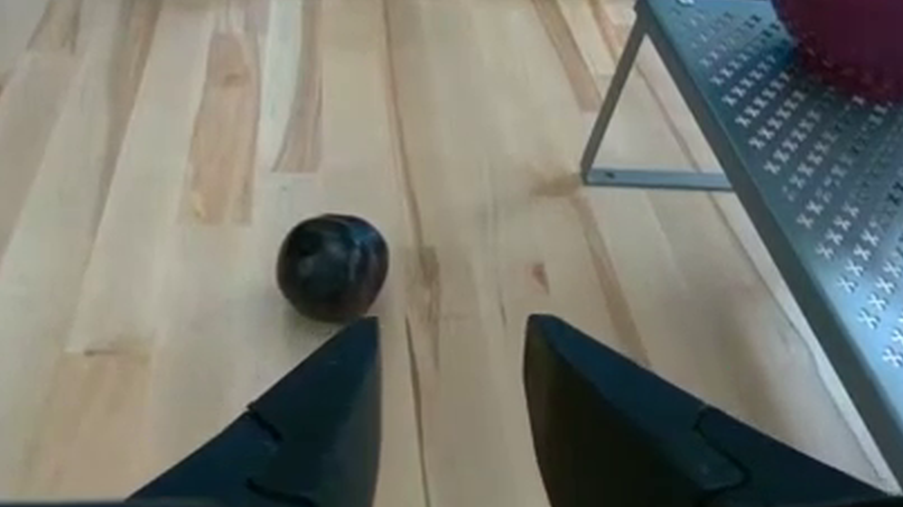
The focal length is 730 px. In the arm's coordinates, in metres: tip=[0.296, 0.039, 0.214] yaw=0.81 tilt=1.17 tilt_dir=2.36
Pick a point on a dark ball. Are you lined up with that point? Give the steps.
Dark ball: at (330, 270)
Spot straight below the gripper: below the picture
Gap right in the picture ≈ -0.035 m
Gap up in the picture ≈ 0.183 m
Picture right, in the arm's axes = (cos(yaw), sin(yaw)) = (cos(0.81), sin(0.81)) = (0.689, 0.724)
Picture up, in the arm's axes = (-sin(yaw), cos(yaw)) = (-0.724, 0.689)
Move = gap right * picture right + gap up * picture up = -0.035 * (0.689, 0.724) + 0.183 * (-0.724, 0.689) = (-0.157, 0.101) m
New position = tip + move = (0.296, 0.039) + (-0.157, 0.101) = (0.139, 0.140) m
Distance to move = sqrt((-0.157)^2 + 0.101^2) = 0.187 m
Lined up (within 0.02 m)? 0.187 >= 0.02, so no
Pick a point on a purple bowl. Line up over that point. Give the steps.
Purple bowl: at (899, 41)
Spot straight below the gripper: below the picture
Gap right in the picture ≈ 0.203 m
Gap up in the picture ≈ 0.210 m
Picture right, in the arm's axes = (cos(yaw), sin(yaw)) = (cos(0.81), sin(0.81)) = (0.689, 0.724)
Picture up, in the arm's axes = (-sin(yaw), cos(yaw)) = (-0.724, 0.689)
Move = gap right * picture right + gap up * picture up = 0.203 * (0.689, 0.724) + 0.210 * (-0.724, 0.689) = (-0.012, 0.292) m
New position = tip + move = (0.296, 0.039) + (-0.012, 0.292) = (0.284, 0.331) m
Distance to move = sqrt((-0.012)^2 + 0.292^2) = 0.292 m
Lined up already (within 0.02 m)? 0.292 >= 0.02, so no
